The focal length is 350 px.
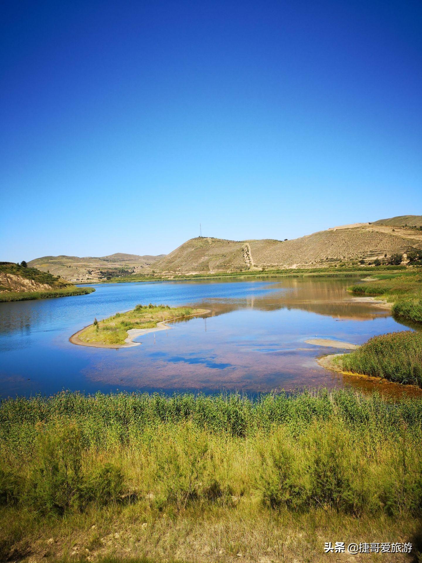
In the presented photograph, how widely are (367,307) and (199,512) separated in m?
32.2

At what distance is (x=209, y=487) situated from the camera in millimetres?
5684

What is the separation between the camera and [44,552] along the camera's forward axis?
4.51 meters

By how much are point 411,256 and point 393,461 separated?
8611 cm

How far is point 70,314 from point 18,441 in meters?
37.6

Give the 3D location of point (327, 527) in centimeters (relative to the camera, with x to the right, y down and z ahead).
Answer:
(154, 326, 458)

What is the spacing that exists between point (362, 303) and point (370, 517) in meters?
34.4

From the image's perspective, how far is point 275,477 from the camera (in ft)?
16.7

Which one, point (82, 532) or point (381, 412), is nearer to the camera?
point (82, 532)

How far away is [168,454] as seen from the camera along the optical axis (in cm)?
591

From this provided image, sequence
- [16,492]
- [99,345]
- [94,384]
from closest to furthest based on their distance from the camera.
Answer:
[16,492] → [94,384] → [99,345]

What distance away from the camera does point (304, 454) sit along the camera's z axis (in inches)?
221

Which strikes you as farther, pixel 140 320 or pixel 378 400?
pixel 140 320

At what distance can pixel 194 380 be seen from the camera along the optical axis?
50.8 ft

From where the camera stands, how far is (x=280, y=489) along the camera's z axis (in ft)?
16.7

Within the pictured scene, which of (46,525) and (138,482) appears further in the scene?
(138,482)

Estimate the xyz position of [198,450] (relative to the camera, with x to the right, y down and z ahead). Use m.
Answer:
(-0.21, 2.80, 5.73)

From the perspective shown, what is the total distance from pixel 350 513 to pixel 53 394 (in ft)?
40.8

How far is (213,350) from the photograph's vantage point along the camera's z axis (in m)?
21.0

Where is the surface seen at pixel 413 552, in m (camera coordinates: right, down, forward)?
(2.32, 3.09, 3.96)

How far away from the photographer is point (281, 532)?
452cm

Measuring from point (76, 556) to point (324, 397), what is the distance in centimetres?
731

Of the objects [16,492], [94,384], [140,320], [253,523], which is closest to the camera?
[253,523]
